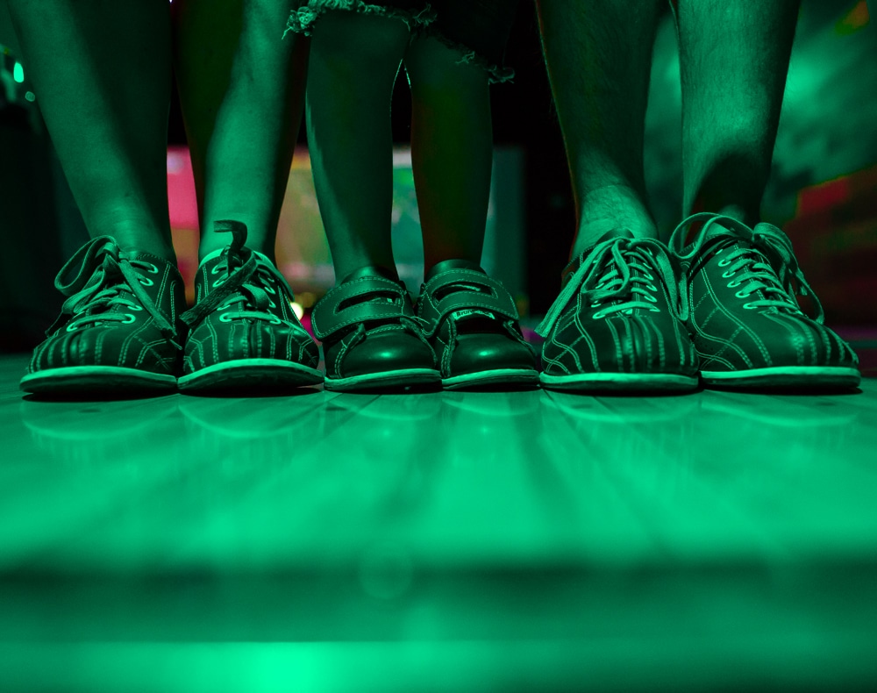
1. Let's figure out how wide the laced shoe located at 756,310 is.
That'd be about 9.9 cm.
